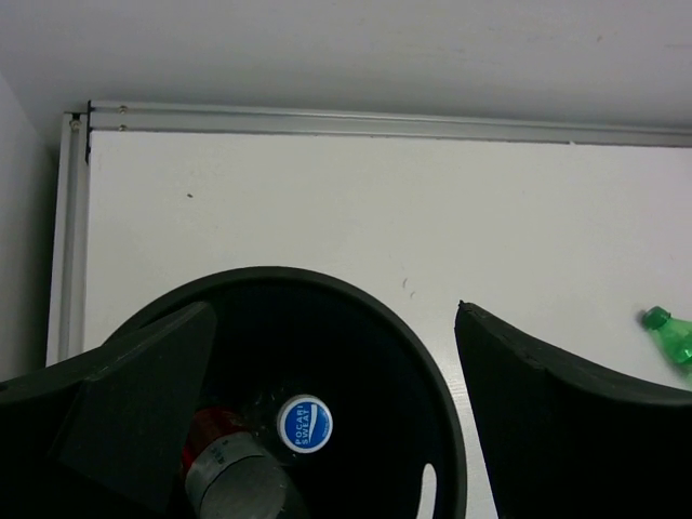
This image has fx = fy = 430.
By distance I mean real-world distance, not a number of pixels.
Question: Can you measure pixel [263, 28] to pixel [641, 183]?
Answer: 0.664 m

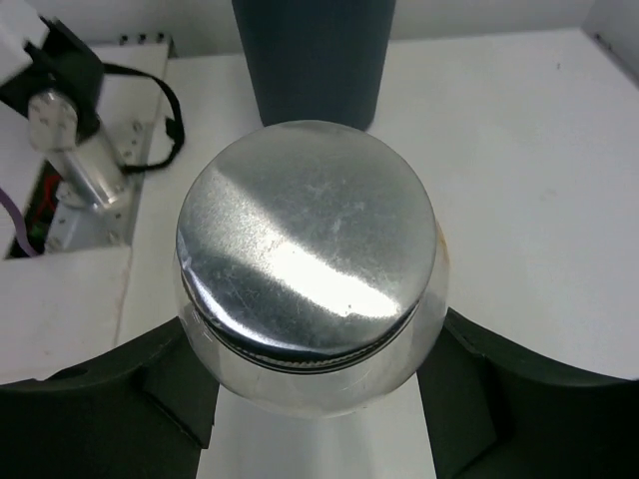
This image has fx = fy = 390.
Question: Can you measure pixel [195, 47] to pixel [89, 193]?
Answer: 0.405 m

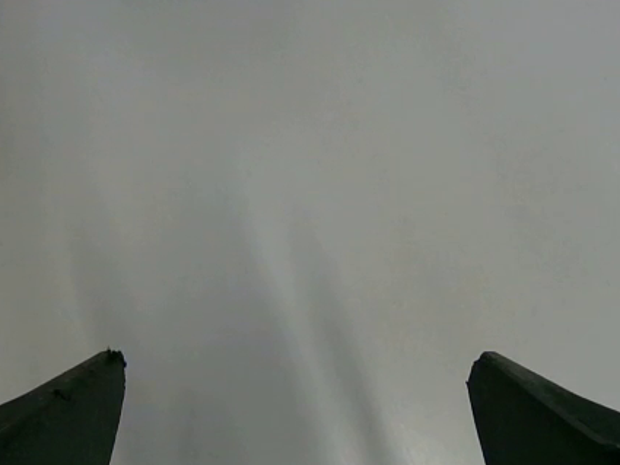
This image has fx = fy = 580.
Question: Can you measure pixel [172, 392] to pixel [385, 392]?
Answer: 0.130 m

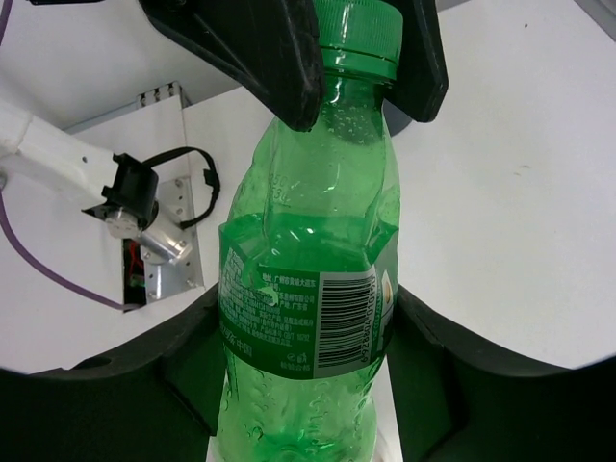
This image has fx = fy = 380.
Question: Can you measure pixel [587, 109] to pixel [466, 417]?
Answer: 0.625 m

